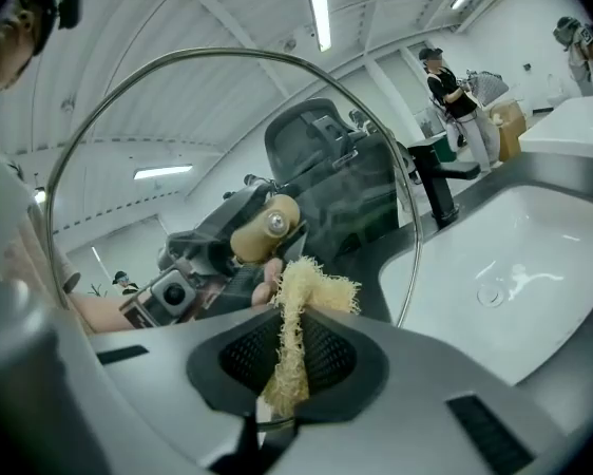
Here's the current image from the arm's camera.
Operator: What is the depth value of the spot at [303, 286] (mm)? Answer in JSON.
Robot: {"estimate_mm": 108}
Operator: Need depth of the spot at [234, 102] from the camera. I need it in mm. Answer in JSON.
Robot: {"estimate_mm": 2107}
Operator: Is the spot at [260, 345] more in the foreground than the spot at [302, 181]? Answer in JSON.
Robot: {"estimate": true}
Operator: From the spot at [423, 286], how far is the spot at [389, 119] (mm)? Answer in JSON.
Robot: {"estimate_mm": 3839}
